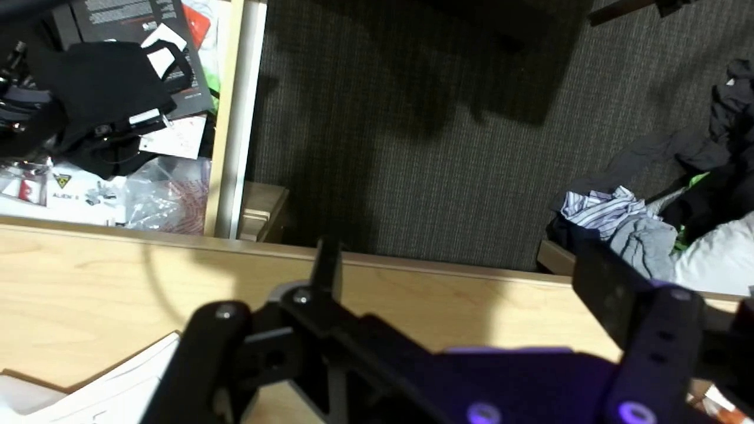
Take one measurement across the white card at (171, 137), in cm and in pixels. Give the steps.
Real size ≈ 3.9 cm
Edge pixels: (169, 155), (174, 120)
Apparent size = √((174 − 169)² + (155 − 120)²) = 35 px
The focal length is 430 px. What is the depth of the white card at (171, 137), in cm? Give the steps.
Depth = focal length × real size / apparent size = 430 × 3.9 / 35 = 47.9 cm
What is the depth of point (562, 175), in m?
1.162
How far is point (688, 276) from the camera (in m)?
1.037
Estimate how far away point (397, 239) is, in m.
1.163
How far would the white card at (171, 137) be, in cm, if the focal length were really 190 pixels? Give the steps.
Depth = focal length × real size / apparent size = 190 × 3.9 / 35 = 21.2 cm
